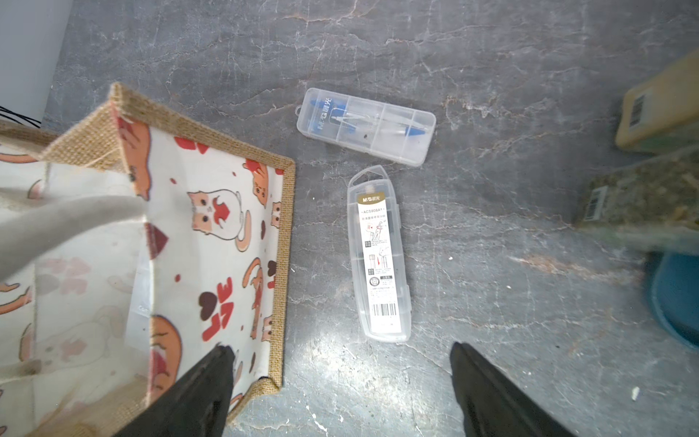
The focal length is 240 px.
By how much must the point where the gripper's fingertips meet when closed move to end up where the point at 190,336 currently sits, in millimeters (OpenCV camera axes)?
(-91, 15, 49)

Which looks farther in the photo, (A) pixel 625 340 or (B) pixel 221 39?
(B) pixel 221 39

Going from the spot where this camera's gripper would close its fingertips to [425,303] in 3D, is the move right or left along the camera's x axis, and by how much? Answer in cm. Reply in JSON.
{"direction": "right", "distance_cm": 7.2}

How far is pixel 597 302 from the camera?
17.9cm

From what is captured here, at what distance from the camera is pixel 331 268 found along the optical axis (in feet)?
0.784

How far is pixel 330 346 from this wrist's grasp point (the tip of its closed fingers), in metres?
0.155

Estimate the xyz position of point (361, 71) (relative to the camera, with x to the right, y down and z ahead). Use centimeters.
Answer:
(1.8, -13.4, 24.0)

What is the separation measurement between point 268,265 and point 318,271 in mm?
48

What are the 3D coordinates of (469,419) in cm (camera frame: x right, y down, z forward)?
(4.3, 6.4, 8.3)

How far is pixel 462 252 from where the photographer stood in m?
0.207

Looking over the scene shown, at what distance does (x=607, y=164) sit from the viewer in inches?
7.10

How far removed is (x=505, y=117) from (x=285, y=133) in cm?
20.4

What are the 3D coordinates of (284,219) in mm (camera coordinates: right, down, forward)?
(-58, 2, 246)

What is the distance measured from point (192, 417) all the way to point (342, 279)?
0.557ft

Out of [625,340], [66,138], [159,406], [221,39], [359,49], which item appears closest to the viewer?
[159,406]

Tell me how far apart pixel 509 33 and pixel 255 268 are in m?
0.280

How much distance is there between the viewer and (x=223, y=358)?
0.088 metres

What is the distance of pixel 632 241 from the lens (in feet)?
0.500

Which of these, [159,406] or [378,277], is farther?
[378,277]

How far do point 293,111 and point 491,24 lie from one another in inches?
7.57

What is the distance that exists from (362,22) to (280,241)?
21.8 centimetres

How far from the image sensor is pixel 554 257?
0.188 m

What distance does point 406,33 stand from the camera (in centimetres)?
22.9

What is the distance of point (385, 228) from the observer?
210 mm

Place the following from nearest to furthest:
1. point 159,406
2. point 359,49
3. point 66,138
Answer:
point 159,406 < point 66,138 < point 359,49

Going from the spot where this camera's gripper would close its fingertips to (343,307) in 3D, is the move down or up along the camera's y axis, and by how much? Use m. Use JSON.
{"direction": "down", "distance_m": 0.029}
